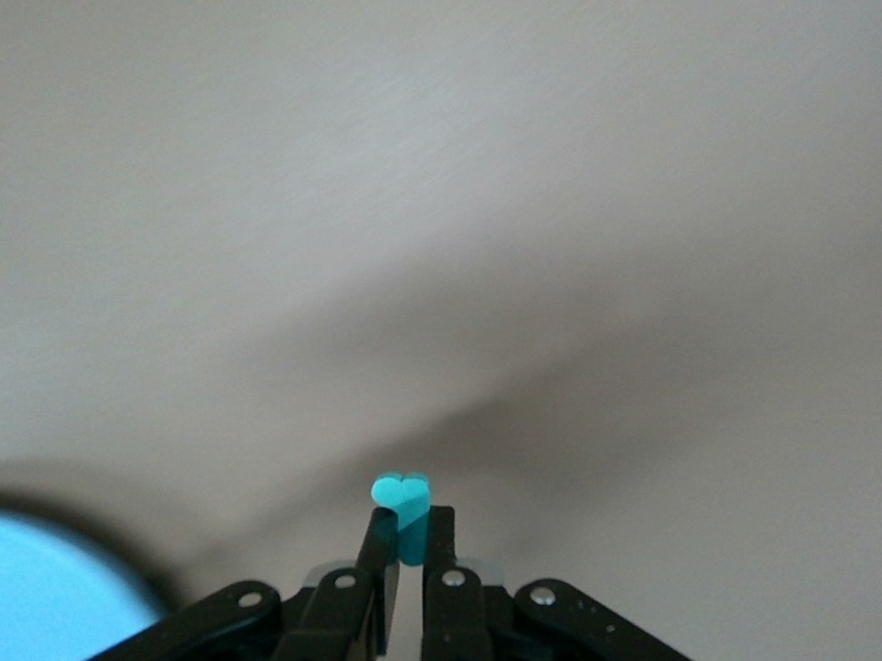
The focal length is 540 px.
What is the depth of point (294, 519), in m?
0.243
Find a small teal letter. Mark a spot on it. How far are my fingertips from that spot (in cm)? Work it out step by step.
Where the fingertips would meet: at (411, 538), depth ≈ 16.4 cm
Small teal letter: at (403, 492), depth ≈ 15.2 cm
Ahead = object depth - fingertip depth = 15.2 - 16.4 = -1.2 cm
Right of the fingertips ≈ -0.2 cm
Down from the fingertips ≈ -1.8 cm
Distance = √(ahead² + right² + down²) = √((-1.2)² + (-0.2)² + (-1.8)²) = 2.2 cm
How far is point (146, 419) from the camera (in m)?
0.234
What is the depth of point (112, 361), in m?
0.229
